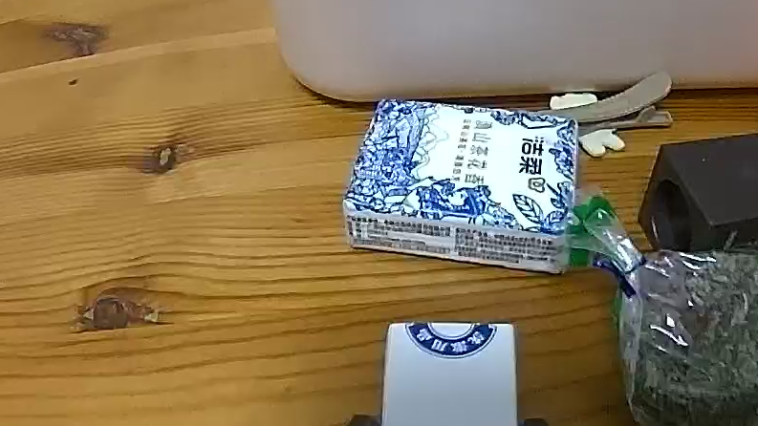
The breadth of the tissue box at (446, 181) is about 63 millimeters.
The range from the camera to the tissue box at (446, 181) is 200 millimeters.
